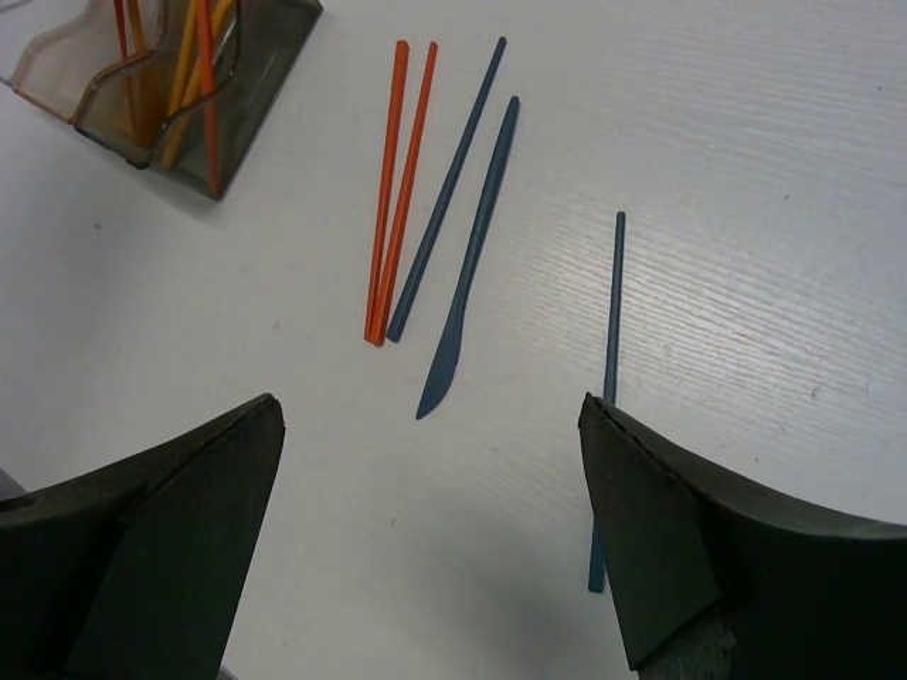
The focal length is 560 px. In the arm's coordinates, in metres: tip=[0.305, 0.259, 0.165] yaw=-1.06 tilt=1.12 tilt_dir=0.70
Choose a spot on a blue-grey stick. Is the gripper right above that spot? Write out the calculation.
Blue-grey stick: at (448, 191)
Spot straight below the gripper: (548, 434)
Gap right in the picture ≈ -0.052 m
Gap up in the picture ≈ 0.138 m
Picture right, in the arm's axes = (cos(yaw), sin(yaw)) = (cos(-1.06), sin(-1.06)) = (0.489, -0.872)
Picture up, in the arm's axes = (-sin(yaw), cos(yaw)) = (0.872, 0.489)
Move = gap right * picture right + gap up * picture up = -0.052 * (0.489, -0.872) + 0.138 * (0.872, 0.489) = (0.095, 0.113) m
New position = tip + move = (0.305, 0.259) + (0.095, 0.113) = (0.400, 0.372) m
Distance to move = sqrt(0.095^2 + 0.113^2) = 0.148 m
Lined up (within 0.02 m)? 0.148 >= 0.02, so no
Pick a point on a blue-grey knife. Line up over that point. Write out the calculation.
Blue-grey knife: at (479, 240)
Spot straight below the gripper: (548, 434)
Gap right in the picture ≈ -0.034 m
Gap up in the picture ≈ 0.107 m
Picture right, in the arm's axes = (cos(yaw), sin(yaw)) = (cos(-1.06), sin(-1.06)) = (0.489, -0.872)
Picture up, in the arm's axes = (-sin(yaw), cos(yaw)) = (0.872, 0.489)
Move = gap right * picture right + gap up * picture up = -0.034 * (0.489, -0.872) + 0.107 * (0.872, 0.489) = (0.077, 0.082) m
New position = tip + move = (0.305, 0.259) + (0.077, 0.082) = (0.382, 0.341) m
Distance to move = sqrt(0.077^2 + 0.082^2) = 0.112 m
Lined up to begin with (within 0.02 m)? 0.112 >= 0.02, so no
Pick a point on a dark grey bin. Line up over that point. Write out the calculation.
Dark grey bin: at (271, 55)
Spot straight below the gripper: (548, 434)
Gap right in the picture ≈ -0.171 m
Gap up in the picture ≈ 0.247 m
Picture right, in the arm's axes = (cos(yaw), sin(yaw)) = (cos(-1.06), sin(-1.06)) = (0.489, -0.872)
Picture up, in the arm's axes = (-sin(yaw), cos(yaw)) = (0.872, 0.489)
Move = gap right * picture right + gap up * picture up = -0.171 * (0.489, -0.872) + 0.247 * (0.872, 0.489) = (0.132, 0.270) m
New position = tip + move = (0.305, 0.259) + (0.132, 0.270) = (0.437, 0.529) m
Distance to move = sqrt(0.132^2 + 0.270^2) = 0.301 m
Lined up to begin with (within 0.02 m)? 0.301 >= 0.02, so no
